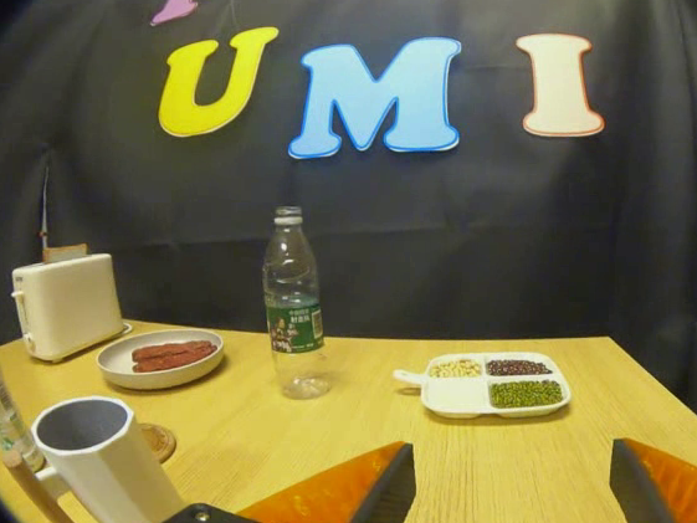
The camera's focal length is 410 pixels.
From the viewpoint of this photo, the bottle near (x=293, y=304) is 0.45 m away.
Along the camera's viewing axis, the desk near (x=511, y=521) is 0.19 m out.
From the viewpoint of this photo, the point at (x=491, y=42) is 0.73 m away.
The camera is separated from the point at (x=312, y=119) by 0.84 m.
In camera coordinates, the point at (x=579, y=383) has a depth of 0.40 m.
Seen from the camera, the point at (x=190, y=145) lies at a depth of 0.91 m.
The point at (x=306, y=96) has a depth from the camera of 0.84 m.
